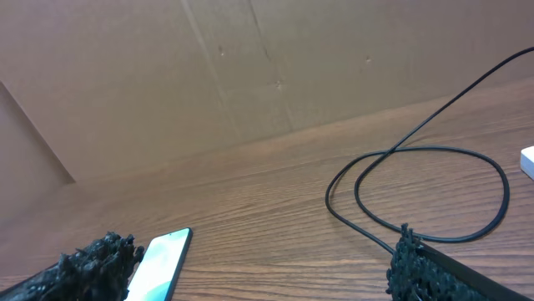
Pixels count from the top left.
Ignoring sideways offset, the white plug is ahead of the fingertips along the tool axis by 19.9 cm.
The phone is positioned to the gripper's left.
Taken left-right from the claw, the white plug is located 29.0 cm to the right.
